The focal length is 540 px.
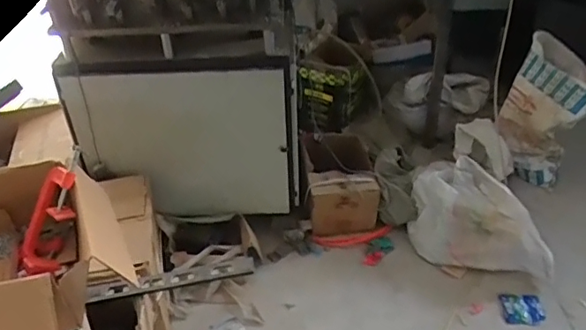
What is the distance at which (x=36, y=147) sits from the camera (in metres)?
1.950

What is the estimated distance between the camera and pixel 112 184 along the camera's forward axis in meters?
1.650

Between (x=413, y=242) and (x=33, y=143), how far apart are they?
1425 mm

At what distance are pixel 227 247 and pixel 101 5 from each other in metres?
0.900

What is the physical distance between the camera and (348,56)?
2.201m

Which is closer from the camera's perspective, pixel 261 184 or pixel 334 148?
pixel 261 184

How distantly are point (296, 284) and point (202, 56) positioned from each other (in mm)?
829

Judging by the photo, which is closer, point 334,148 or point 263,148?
point 263,148

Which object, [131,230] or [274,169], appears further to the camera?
[274,169]

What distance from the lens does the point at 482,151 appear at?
200.6 cm

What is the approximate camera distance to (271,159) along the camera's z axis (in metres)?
1.838

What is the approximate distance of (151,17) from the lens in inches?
60.96

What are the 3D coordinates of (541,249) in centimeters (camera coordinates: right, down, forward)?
(81.4, 27.6, 177.5)

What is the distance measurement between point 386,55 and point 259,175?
1158 mm

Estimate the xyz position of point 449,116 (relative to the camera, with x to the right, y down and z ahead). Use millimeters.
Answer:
(679, -209, 2350)

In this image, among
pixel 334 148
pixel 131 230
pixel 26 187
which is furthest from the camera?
pixel 334 148

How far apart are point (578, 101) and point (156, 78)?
137.5 cm

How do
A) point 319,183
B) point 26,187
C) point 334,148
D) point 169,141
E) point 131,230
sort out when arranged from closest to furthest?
1. point 26,187
2. point 131,230
3. point 169,141
4. point 319,183
5. point 334,148

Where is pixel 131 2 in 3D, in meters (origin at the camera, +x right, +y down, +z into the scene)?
(-0.456, -0.459, 1.526)

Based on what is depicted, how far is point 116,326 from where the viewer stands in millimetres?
1402

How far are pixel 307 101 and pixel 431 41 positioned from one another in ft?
2.284

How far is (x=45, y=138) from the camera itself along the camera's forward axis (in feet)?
6.429

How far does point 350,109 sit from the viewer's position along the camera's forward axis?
2.362 m
